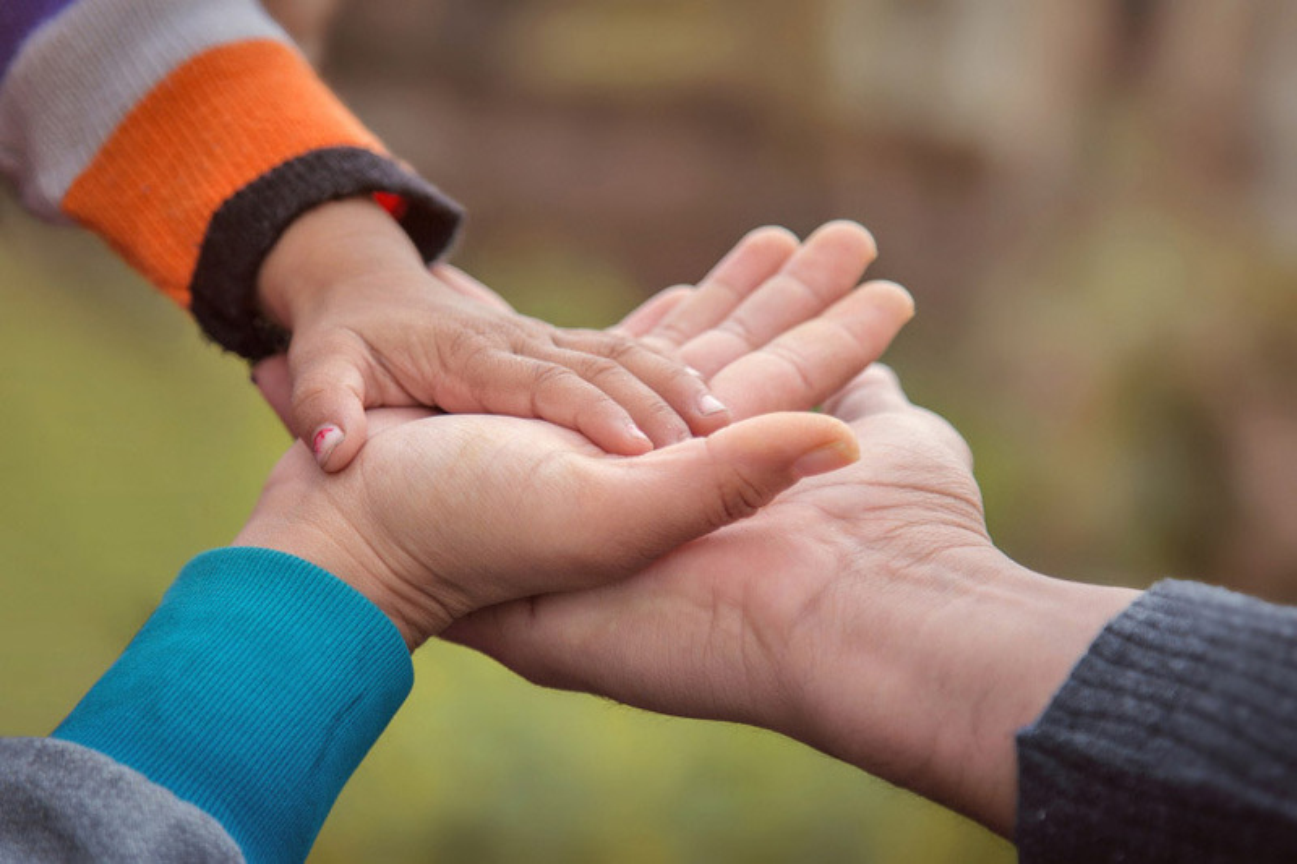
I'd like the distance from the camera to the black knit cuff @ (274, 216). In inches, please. 17.3 inches.
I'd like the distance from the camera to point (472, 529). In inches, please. 14.2 inches.
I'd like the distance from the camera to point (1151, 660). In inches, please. 12.4 inches.
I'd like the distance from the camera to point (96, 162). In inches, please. 17.6 inches.
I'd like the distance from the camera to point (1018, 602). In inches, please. 13.4 inches.
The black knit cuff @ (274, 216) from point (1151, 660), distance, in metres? 0.237 metres.
